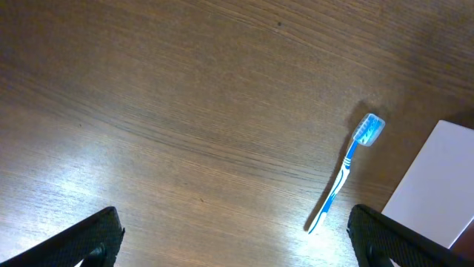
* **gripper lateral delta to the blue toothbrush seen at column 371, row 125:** Right by 6 in
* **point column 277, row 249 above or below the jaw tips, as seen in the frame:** Below
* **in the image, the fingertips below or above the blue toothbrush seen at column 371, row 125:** Below
